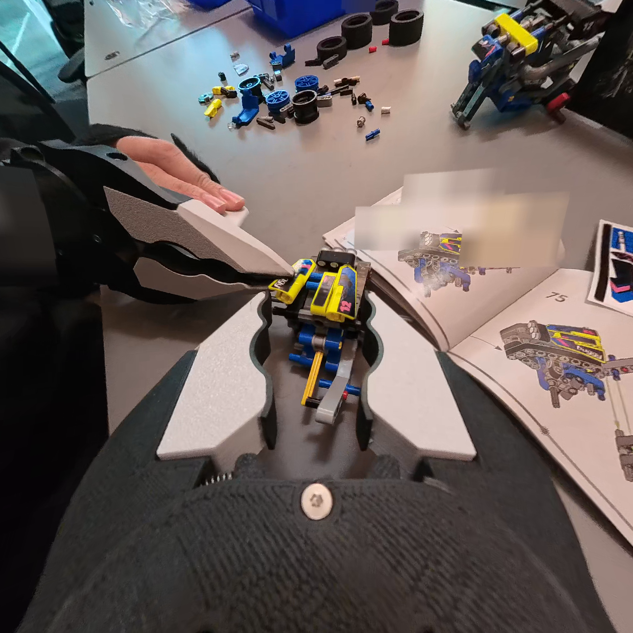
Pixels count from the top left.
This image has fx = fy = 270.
<question>Measure the straight-line distance from point (x=298, y=130) to point (x=460, y=514). (Unit: inches)</question>
<answer>Measured point to point, point (x=298, y=130) and point (x=460, y=514) are 14.6 in apart.</answer>
<question>What is the distance between the camera and point (x=612, y=52)? (Unit: inches)</question>
<answer>The camera sees point (x=612, y=52) at a depth of 8.0 in.</answer>
<question>How far away from the viewer does point (x=245, y=88) sit? (Unit: inches)</question>
<answer>Measured from the camera, point (x=245, y=88) is 13.3 in away.</answer>
<question>point (x=298, y=130) or point (x=460, y=514) nearer to camera</question>
<answer>Between point (x=298, y=130) and point (x=460, y=514), the lens is nearest to point (x=460, y=514).</answer>
<question>need distance point (x=352, y=311) to point (x=612, y=52)
(Unit: inches)</question>
<answer>The Euclidean distance from point (x=352, y=311) to point (x=612, y=52) measures 11.6 in.</answer>
